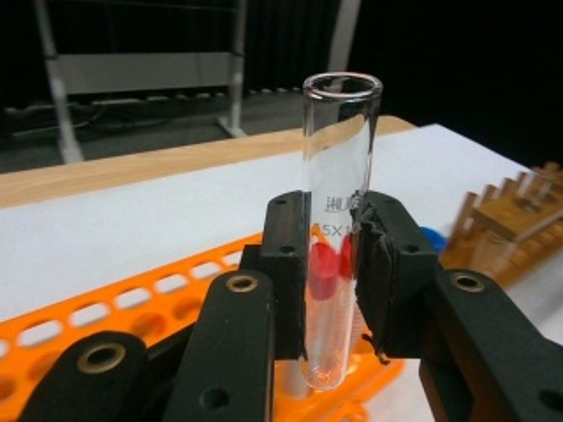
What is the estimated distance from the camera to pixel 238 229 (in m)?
0.352

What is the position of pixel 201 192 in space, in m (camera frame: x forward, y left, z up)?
(0.394, 0.081, 0.019)

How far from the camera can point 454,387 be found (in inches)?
2.51

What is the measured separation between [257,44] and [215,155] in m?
2.014

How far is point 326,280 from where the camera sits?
3.46 inches

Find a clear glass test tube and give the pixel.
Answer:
(342, 139)

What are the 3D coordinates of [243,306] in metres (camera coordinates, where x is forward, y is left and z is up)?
(0.065, 0.006, -0.016)

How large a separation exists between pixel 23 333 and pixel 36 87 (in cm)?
207.0

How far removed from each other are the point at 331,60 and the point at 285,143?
7.741 feet

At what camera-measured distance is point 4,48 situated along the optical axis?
170.4 cm

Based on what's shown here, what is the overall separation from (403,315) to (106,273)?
10.49 inches

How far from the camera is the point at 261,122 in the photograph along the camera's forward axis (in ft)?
7.021

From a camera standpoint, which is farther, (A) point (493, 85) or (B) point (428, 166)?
(A) point (493, 85)

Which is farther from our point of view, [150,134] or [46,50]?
[150,134]

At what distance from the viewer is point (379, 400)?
0.231 meters

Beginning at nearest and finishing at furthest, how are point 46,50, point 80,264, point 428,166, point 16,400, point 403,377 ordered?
point 16,400 → point 403,377 → point 80,264 → point 428,166 → point 46,50

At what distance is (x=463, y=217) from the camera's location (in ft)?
1.058

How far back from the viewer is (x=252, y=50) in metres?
2.291
